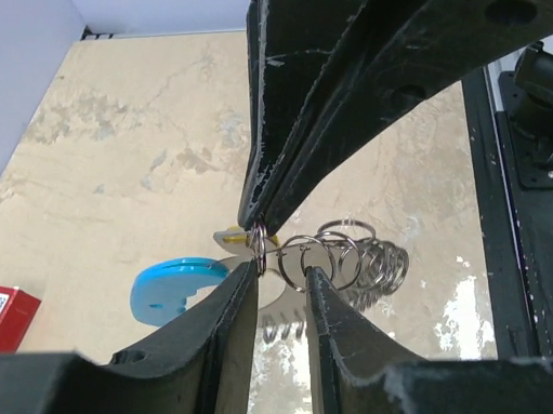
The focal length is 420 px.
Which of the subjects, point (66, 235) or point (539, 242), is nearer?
point (539, 242)

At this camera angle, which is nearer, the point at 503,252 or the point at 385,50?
the point at 385,50

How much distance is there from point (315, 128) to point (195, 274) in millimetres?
83

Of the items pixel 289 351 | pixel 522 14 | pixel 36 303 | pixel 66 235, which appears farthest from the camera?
pixel 66 235

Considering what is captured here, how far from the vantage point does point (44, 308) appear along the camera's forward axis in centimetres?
54.6

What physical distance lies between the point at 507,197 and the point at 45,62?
781 mm

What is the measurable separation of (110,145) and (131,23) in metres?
0.327

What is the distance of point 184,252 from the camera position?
0.550m

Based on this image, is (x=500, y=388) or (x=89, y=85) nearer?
(x=500, y=388)

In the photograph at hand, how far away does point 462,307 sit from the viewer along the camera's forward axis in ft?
1.471

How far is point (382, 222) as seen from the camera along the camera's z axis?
0.518 m

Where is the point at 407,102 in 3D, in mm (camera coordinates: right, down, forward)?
(31, -25, 97)

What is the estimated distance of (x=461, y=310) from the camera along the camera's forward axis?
44.7 cm

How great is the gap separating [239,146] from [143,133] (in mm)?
164

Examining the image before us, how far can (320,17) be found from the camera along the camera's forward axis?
0.265 feet

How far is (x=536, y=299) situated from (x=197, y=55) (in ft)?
2.089

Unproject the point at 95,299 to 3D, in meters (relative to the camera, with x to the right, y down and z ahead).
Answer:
(-0.224, 0.116, 0.539)

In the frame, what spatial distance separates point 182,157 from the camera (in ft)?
2.073

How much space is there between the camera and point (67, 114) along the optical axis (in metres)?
0.726

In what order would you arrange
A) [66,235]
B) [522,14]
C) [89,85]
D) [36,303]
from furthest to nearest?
[89,85]
[66,235]
[36,303]
[522,14]

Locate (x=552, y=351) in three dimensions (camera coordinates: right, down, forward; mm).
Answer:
(279, 147, 406)

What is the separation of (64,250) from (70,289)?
6.1cm

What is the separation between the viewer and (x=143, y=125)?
26.73 inches
